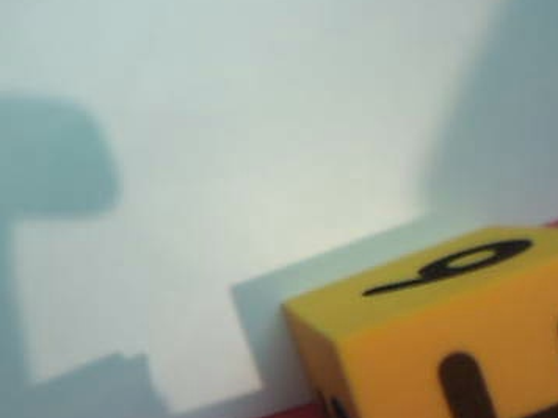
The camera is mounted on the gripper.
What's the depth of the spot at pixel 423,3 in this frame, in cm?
Approx. 15.7cm.
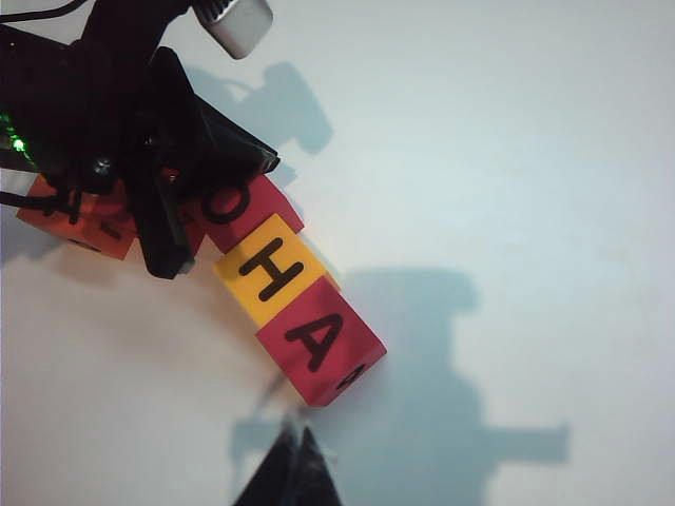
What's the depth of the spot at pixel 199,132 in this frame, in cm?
Approx. 21.9cm.
